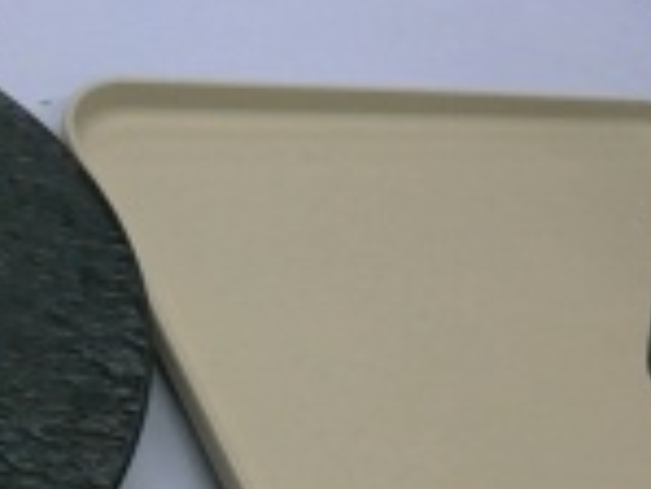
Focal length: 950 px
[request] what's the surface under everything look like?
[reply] It's a plain, pale bluish-white surface.
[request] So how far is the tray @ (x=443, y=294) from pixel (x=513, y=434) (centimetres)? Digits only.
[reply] 5.8
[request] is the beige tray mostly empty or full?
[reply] mostly empty
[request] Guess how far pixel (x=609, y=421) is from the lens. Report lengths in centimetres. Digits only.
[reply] 33.2
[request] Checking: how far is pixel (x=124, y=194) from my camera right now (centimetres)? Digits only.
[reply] 30.0
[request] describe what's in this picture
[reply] A beige tray with a raised rim and rounded corner lies on a pale surface, with a dark, rough-textured round object overlapping its left side.
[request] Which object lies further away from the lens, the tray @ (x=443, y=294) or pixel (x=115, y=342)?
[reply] tray @ (x=443, y=294)
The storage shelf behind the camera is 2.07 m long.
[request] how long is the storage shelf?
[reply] The storage shelf is 2.07 m long.
